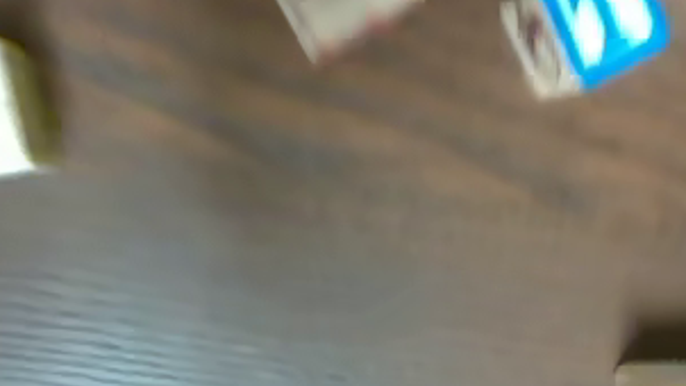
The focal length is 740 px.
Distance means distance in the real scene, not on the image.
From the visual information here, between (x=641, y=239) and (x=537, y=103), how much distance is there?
57 millimetres

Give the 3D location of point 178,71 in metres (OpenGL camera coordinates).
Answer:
(-0.044, 0.033, -0.208)

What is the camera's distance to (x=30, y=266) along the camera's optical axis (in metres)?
0.204

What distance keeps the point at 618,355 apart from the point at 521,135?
8.0 cm

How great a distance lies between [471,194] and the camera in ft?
0.726

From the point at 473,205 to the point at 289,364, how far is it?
0.072 meters

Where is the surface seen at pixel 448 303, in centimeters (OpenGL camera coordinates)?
(3.2, -3.4, -22.2)

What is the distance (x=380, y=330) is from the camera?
219 mm

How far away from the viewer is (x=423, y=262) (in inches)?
8.67

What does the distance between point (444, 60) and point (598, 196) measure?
0.066m

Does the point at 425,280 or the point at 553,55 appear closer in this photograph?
the point at 553,55

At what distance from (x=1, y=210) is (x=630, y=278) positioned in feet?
0.607

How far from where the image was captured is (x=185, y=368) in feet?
0.693

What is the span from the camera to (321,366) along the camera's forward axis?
21.7 centimetres

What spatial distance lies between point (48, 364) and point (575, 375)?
6.14 inches

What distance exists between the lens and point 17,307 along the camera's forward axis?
204 millimetres

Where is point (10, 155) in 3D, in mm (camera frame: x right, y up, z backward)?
(-73, 8, -174)

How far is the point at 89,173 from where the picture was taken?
0.206 metres

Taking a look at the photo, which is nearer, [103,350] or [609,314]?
[103,350]

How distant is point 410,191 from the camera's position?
0.219 m
